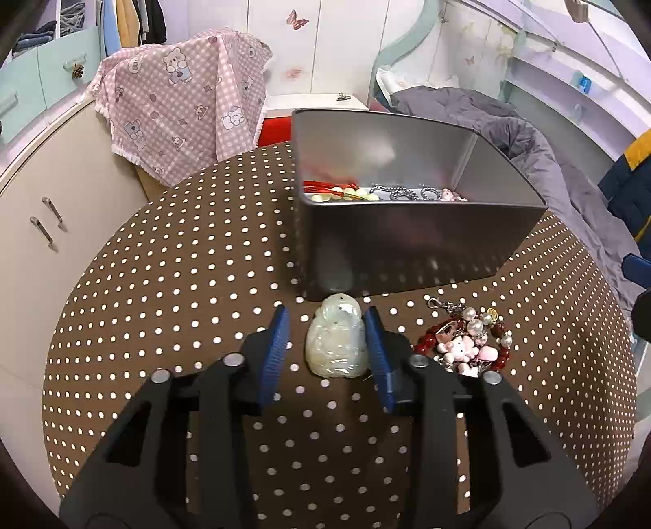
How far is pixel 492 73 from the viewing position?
1.231 metres

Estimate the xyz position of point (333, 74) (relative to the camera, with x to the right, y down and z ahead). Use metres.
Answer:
(0.035, -1.074, 1.249)

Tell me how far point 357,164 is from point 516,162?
0.945 m

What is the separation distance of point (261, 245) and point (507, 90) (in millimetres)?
2300

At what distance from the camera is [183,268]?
0.138 metres

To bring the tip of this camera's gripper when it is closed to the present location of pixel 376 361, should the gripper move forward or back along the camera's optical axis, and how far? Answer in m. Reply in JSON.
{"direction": "back", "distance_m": 0.047}

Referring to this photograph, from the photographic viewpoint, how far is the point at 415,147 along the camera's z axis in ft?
0.547

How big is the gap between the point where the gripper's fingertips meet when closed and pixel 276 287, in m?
0.033

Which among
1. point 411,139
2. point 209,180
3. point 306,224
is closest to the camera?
point 306,224

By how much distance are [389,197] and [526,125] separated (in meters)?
0.993

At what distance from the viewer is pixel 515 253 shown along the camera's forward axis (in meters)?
0.170

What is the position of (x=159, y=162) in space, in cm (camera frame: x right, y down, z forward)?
(-61.6, -32.8, 73.2)

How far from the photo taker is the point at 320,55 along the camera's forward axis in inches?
44.85

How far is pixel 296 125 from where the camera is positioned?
0.420ft

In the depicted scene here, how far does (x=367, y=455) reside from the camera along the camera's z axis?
0.275 feet

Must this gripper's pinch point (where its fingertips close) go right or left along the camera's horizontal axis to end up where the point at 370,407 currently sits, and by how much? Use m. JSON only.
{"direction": "right", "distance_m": 0.020}

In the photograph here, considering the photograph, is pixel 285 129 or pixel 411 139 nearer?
pixel 411 139

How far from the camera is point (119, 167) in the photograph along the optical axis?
646 mm

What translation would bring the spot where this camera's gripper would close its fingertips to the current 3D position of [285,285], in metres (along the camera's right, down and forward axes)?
(-0.023, -0.016, 0.008)

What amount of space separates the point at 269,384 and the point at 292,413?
37mm

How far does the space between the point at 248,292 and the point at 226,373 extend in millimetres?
69

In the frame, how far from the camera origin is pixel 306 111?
0.134 m

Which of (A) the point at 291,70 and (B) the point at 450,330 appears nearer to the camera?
(B) the point at 450,330

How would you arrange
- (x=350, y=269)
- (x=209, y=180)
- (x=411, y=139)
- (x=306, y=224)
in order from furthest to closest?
(x=209, y=180), (x=411, y=139), (x=350, y=269), (x=306, y=224)

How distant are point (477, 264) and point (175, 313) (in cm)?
17.9

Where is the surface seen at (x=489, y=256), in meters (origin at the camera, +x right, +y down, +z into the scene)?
(0.098, 0.003, 0.129)

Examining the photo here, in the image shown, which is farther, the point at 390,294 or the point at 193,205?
the point at 193,205
